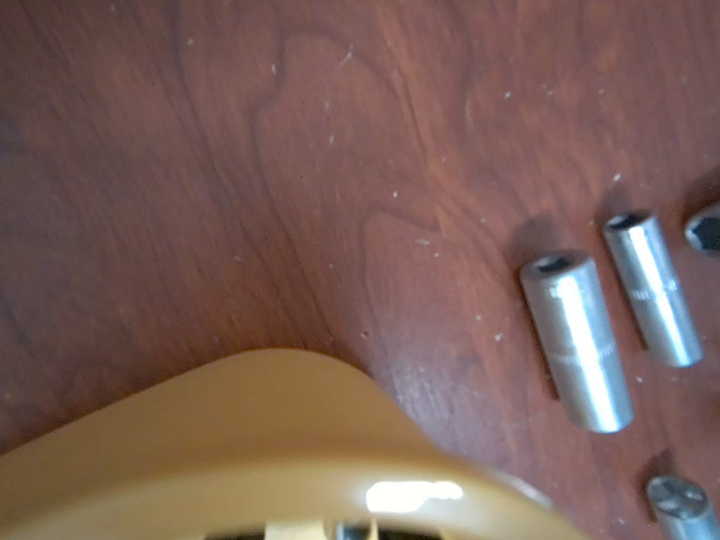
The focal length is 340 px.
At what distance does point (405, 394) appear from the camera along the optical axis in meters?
0.105

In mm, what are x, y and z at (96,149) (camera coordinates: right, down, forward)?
(-63, -27, 77)

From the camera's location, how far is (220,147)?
8.4cm

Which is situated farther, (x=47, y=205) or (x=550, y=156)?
(x=550, y=156)

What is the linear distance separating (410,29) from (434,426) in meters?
0.105

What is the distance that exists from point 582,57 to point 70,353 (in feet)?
0.512

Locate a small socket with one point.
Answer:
[349,534]

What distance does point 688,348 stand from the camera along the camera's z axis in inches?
4.49

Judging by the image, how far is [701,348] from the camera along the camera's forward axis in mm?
129

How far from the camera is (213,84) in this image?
82mm

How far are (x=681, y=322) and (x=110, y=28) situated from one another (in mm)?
169

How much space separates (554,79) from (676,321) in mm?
75

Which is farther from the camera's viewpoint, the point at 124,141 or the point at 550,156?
the point at 550,156

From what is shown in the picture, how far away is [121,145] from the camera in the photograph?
79mm

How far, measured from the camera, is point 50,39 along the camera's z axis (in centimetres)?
7.3

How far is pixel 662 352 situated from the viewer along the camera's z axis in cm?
11.6

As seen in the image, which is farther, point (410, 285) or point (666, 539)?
point (666, 539)

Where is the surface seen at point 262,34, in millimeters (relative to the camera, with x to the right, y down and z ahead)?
(-24, -53, 84)
